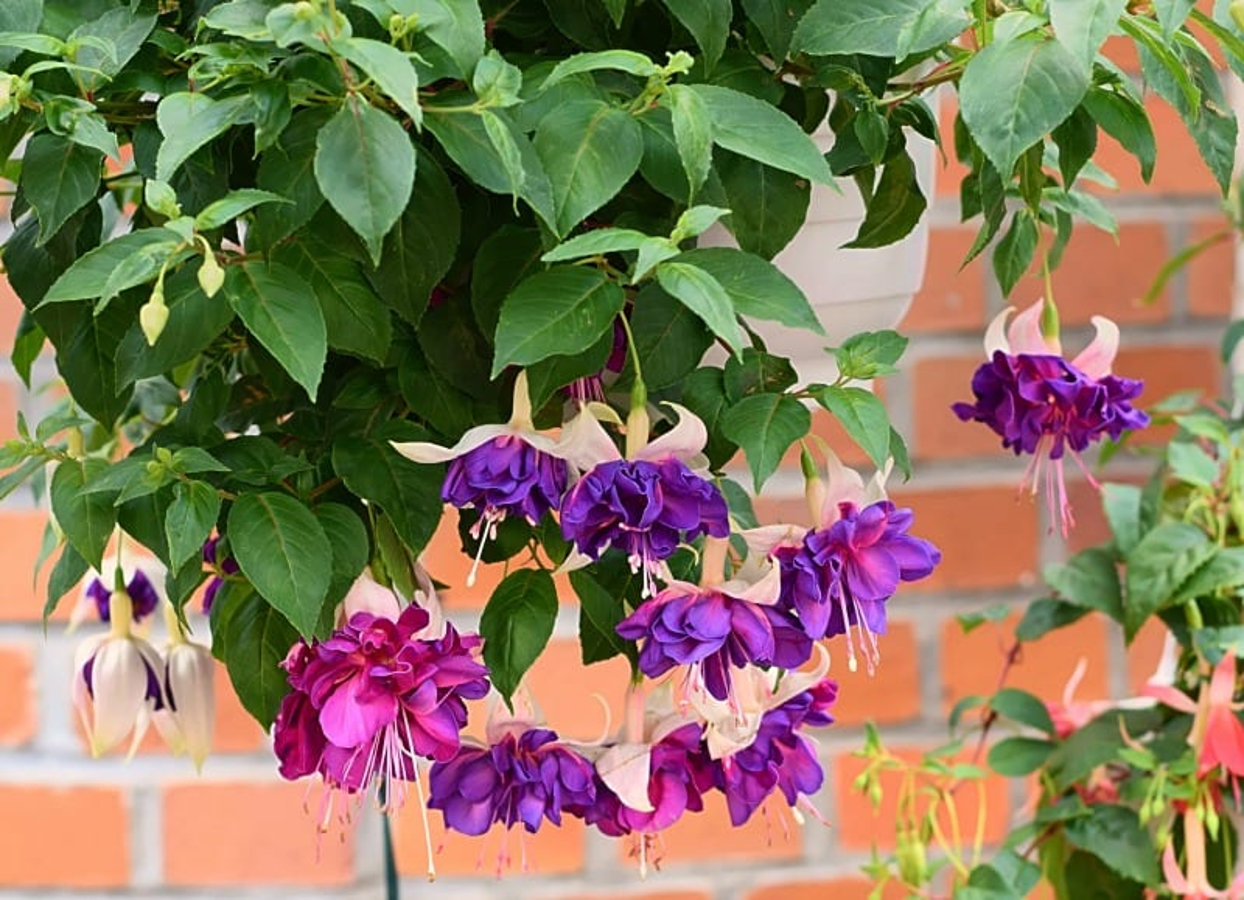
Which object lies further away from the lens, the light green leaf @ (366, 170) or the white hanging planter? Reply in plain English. Given the light green leaf @ (366, 170) and the white hanging planter, the farther one from the lens is the white hanging planter.
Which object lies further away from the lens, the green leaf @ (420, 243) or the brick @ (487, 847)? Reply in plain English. Given the green leaf @ (420, 243) and the brick @ (487, 847), the farther one from the lens is the brick.
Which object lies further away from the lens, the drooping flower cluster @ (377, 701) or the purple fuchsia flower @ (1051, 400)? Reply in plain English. Given the drooping flower cluster @ (377, 701) and the purple fuchsia flower @ (1051, 400), the farther one from the lens is the purple fuchsia flower.
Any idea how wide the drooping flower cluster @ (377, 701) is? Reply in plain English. The drooping flower cluster @ (377, 701) measures 7.4 cm across.
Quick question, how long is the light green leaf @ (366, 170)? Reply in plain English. The maximum extent of the light green leaf @ (366, 170) is roughly 4.7 cm.
